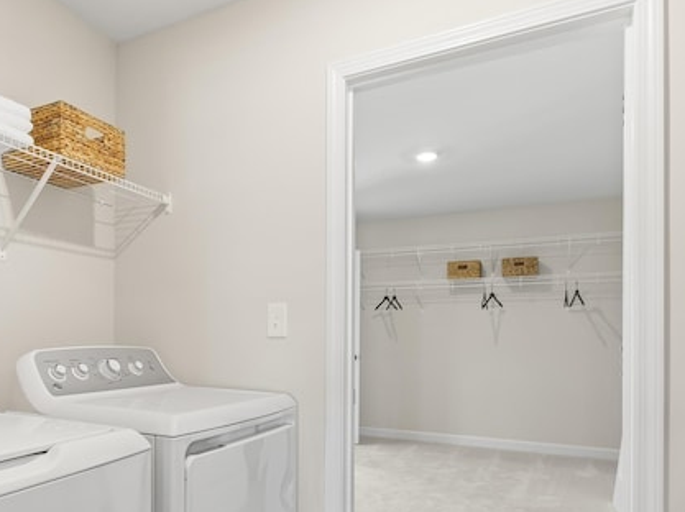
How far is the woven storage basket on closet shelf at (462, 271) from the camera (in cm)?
514.8
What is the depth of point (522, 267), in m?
4.900
